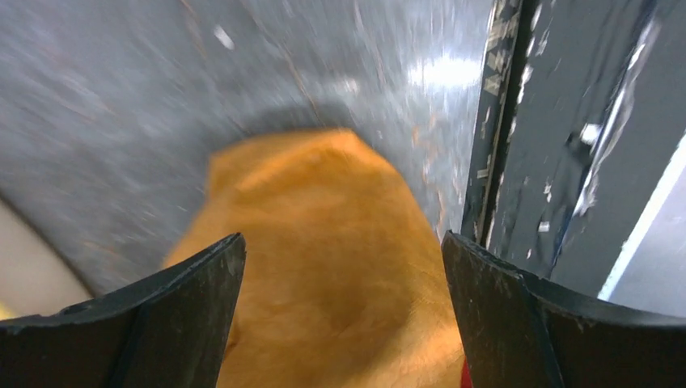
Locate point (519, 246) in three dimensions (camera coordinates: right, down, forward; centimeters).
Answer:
(14.5, 4.3, 29.4)

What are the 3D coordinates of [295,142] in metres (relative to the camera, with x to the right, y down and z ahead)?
(-0.033, -0.032, 0.215)

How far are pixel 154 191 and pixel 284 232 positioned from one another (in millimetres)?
135

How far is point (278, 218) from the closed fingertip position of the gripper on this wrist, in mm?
57

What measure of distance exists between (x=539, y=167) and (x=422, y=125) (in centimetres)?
9.4

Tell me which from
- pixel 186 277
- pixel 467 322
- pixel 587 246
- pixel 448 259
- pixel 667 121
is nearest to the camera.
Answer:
pixel 186 277

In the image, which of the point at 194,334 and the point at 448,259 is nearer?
the point at 194,334

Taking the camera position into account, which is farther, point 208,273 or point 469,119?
point 469,119

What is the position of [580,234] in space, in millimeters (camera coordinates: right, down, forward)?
(189, 32, 283)

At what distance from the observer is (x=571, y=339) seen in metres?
0.064

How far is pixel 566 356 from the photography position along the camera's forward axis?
0.066m

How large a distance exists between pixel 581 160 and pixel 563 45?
0.085 metres

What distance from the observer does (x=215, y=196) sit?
0.216 meters

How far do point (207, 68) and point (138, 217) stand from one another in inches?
5.62

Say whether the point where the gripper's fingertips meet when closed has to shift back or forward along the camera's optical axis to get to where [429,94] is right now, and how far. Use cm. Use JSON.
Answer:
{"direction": "forward", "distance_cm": 7.0}

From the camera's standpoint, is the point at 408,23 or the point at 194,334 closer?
the point at 194,334

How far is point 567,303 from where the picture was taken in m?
0.076

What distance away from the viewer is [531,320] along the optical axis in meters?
0.078

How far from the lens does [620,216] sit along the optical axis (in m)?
0.272

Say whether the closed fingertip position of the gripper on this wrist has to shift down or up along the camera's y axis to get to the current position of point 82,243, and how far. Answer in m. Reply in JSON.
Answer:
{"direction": "down", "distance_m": 0.023}

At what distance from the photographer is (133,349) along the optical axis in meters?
0.070

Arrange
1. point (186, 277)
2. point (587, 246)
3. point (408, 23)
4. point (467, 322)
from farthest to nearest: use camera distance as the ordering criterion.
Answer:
point (587, 246)
point (408, 23)
point (467, 322)
point (186, 277)

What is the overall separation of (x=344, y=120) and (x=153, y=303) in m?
0.173

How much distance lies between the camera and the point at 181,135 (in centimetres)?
23.4

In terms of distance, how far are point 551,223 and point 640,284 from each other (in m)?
0.134

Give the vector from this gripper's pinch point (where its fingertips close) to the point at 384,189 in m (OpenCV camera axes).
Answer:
(0.024, -0.022, 0.063)

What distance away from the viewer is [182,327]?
0.091 m
